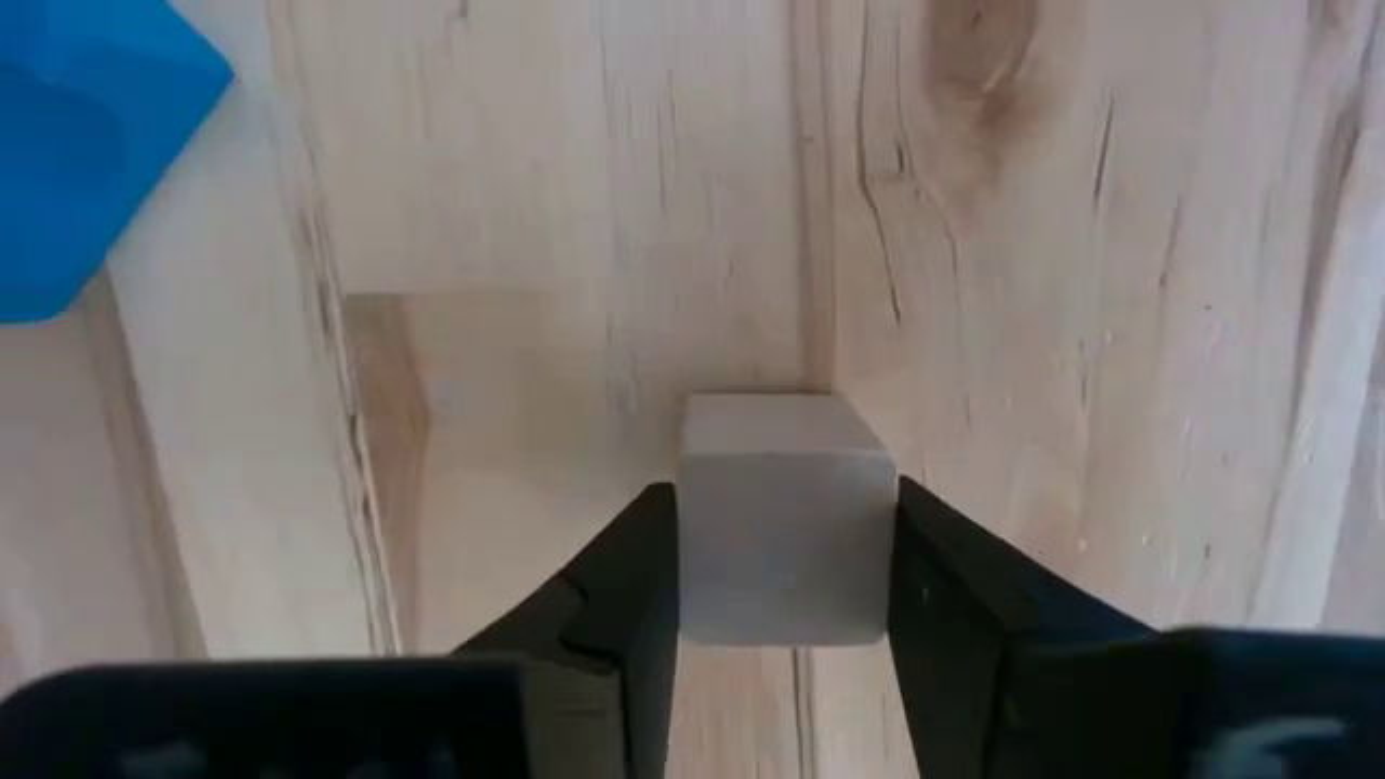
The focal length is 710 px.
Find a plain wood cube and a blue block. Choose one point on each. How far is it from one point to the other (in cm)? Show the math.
Plain wood cube: at (786, 466), depth ≈ 9.6 cm
Blue block: at (113, 74), depth ≈ 10.1 cm
Difference in the image plane ≈ 11.2 cm
Depth difference = 10.1 - 9.6 = 0.5 cm
Total distance = √(difference in the image plane² + depth difference²) = √(11.2² + 0.5²) = 11.2 cm
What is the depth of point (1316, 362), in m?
0.118
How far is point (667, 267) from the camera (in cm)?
12.2
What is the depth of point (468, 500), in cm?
13.5
